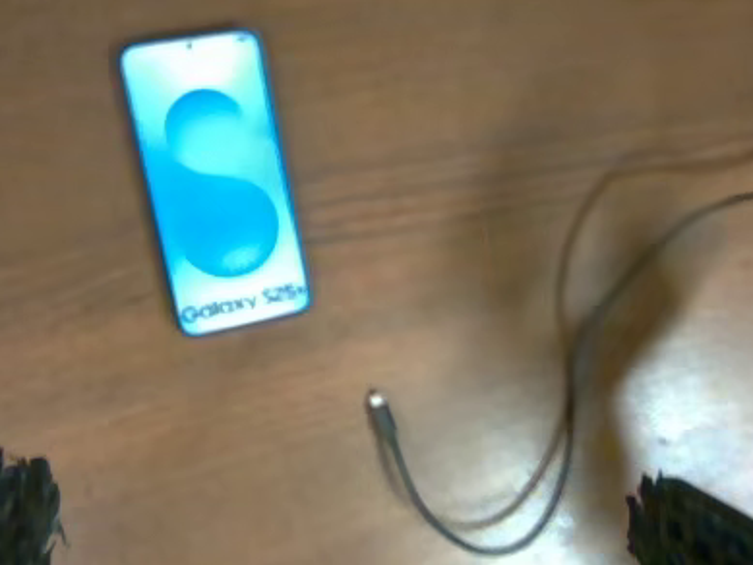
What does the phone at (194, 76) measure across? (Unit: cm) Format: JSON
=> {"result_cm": 7.4}
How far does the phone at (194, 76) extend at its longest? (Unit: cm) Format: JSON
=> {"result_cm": 15.7}
